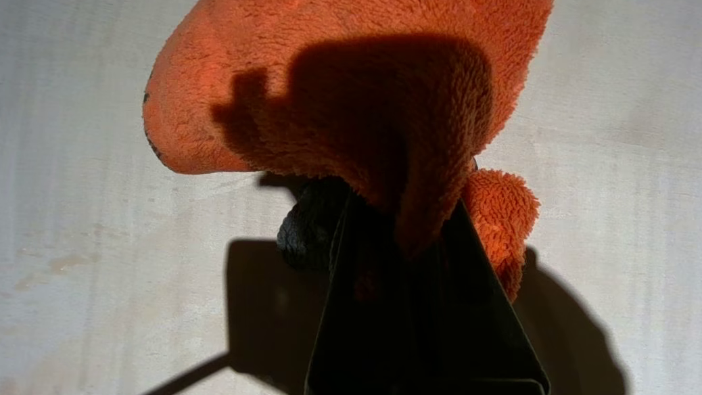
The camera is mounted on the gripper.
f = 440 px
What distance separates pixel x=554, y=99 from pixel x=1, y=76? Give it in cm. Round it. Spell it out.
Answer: twenty-one centimetres
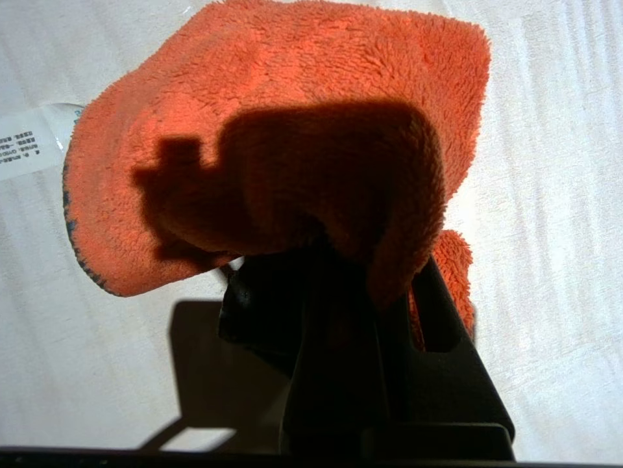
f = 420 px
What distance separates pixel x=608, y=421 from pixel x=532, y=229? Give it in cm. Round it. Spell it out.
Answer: nine centimetres
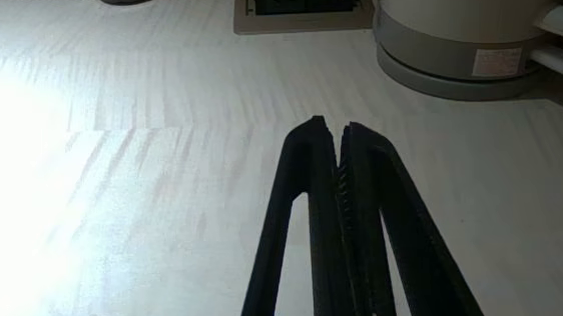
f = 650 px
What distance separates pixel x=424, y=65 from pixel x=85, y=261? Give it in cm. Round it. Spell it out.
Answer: twenty-eight centimetres
